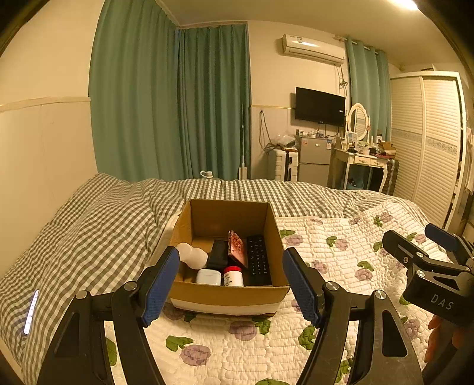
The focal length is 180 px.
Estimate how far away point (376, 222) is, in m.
0.42
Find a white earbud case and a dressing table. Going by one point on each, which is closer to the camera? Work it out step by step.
White earbud case: at (208, 277), depth ≈ 32.1 cm
Dressing table: at (361, 163), depth ≈ 173.6 cm
Comparison: 32.1 < 173.6
Closer: white earbud case
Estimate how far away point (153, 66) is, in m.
1.26
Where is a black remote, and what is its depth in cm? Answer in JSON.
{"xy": [259, 260], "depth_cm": 36.4}
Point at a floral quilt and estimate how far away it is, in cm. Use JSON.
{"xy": [326, 251], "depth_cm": 40.4}
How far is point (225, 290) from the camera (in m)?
0.22
